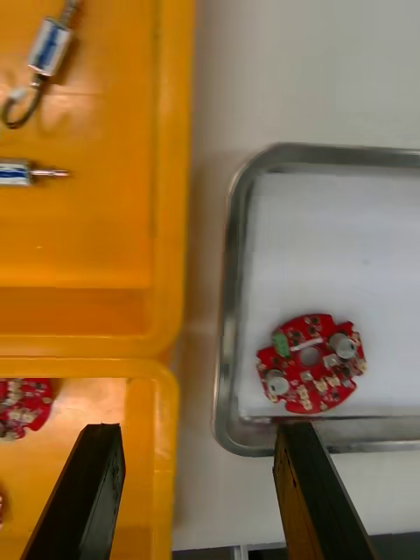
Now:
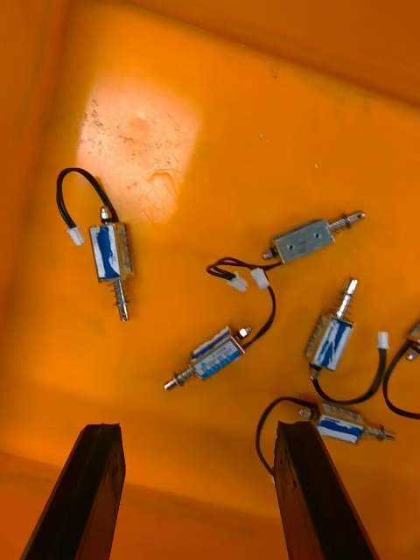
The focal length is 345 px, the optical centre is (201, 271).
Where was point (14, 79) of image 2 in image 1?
out of view
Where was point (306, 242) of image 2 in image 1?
out of view
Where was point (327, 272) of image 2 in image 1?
out of view
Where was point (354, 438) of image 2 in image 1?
[25, 180]
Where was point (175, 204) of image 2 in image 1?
out of view
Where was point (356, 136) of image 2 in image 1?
out of view
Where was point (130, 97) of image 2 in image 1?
out of view
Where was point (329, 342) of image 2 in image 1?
out of view
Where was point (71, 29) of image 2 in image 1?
out of view
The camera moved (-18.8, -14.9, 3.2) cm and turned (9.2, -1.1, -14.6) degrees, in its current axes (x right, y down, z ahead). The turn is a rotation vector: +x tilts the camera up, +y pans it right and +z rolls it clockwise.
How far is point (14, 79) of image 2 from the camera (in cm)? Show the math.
Match in image 1: out of view, so can't triangulate
Depth ~ 15.3 cm
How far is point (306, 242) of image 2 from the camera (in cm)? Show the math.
Match in image 1: out of view, so can't triangulate
Depth ~ 18.0 cm
